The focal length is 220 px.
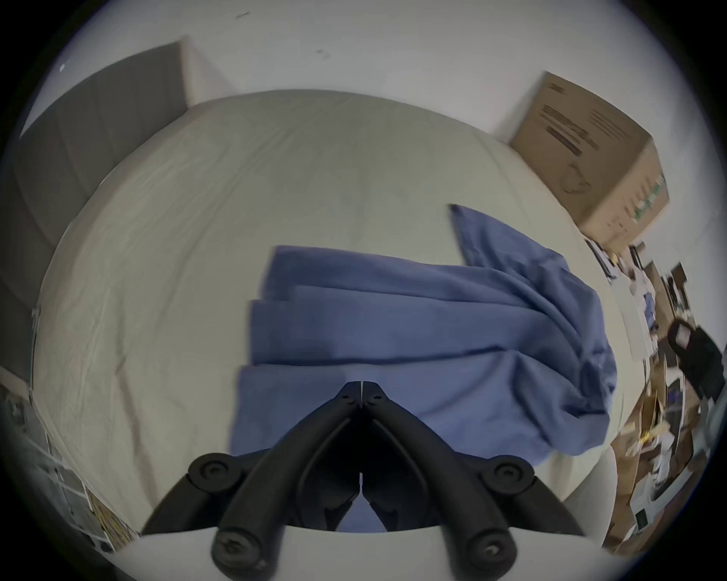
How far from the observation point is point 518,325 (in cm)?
18.6

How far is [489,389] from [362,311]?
131 millimetres

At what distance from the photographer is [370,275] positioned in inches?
7.38

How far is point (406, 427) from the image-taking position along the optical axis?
0.213ft

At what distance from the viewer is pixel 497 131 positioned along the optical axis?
70.9 cm

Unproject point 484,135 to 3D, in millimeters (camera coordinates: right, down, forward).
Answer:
(522, -676, 670)

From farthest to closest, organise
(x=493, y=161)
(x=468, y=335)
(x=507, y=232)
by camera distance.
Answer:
(x=493, y=161)
(x=507, y=232)
(x=468, y=335)

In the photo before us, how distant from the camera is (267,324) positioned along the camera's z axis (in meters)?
0.16

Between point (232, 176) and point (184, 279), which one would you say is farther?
point (232, 176)

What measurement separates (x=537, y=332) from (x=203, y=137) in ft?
2.21

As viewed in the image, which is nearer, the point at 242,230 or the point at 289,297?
the point at 289,297

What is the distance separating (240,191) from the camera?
22.7 centimetres

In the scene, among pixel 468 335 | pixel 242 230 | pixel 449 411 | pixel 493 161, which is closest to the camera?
pixel 449 411

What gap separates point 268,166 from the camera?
261 millimetres

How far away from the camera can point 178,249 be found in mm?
174

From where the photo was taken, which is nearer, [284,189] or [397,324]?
[397,324]

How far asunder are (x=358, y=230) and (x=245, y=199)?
0.479 ft

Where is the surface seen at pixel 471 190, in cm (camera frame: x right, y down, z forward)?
(19.5, -18.3, 33.0)

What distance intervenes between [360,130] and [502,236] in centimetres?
35.4

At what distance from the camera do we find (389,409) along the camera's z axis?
76mm

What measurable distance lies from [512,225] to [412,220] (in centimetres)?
20.9

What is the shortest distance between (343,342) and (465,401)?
113 millimetres

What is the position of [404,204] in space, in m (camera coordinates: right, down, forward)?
(0.053, -0.115, 0.265)
